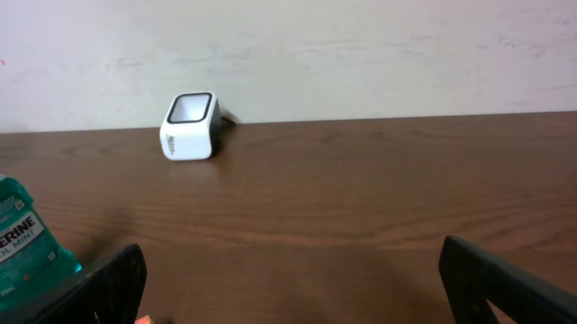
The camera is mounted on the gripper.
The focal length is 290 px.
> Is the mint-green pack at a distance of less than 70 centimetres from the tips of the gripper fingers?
Yes
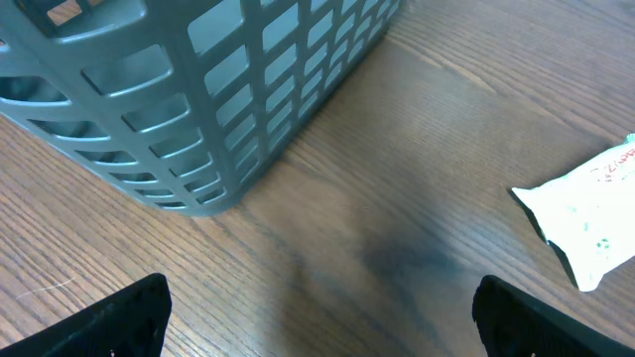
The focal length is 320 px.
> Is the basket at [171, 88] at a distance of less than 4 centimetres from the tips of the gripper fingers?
No
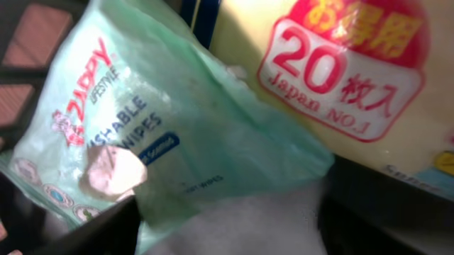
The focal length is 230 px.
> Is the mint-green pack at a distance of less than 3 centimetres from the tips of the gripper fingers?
No
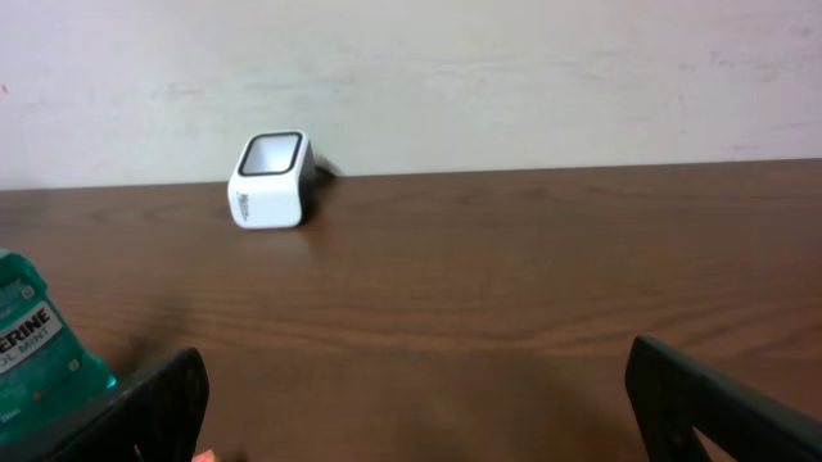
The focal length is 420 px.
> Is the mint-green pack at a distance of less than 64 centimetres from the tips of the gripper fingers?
Yes
